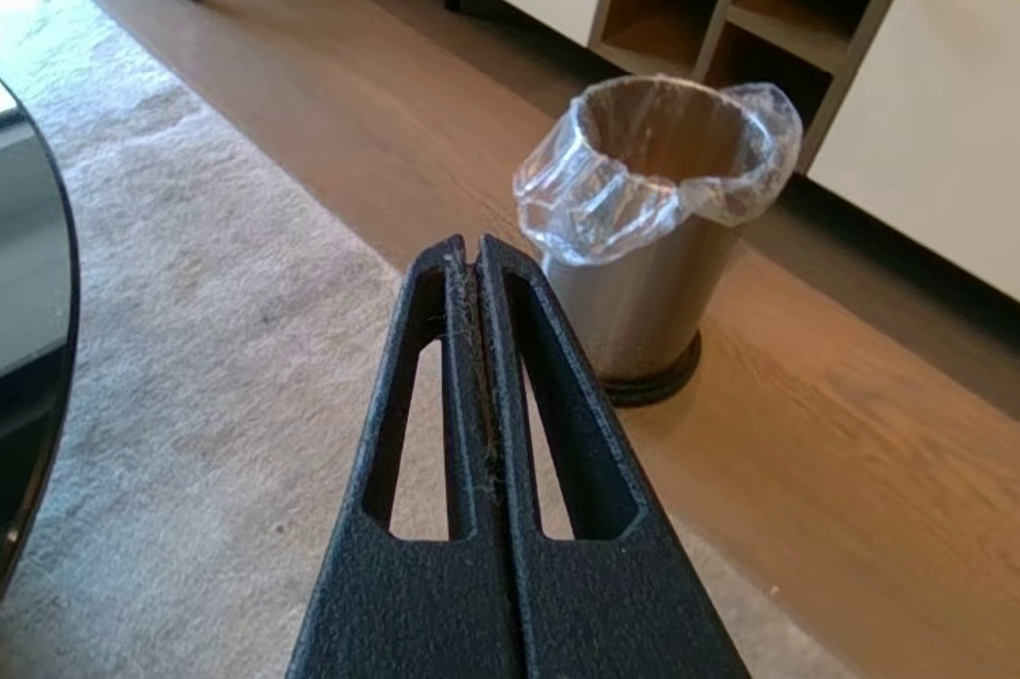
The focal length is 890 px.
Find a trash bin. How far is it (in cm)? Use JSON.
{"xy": [627, 242], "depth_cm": 77.8}
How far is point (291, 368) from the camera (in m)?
1.038
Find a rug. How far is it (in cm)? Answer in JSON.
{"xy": [124, 671], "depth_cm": 79.1}
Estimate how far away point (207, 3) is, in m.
1.617
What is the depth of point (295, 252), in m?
1.175
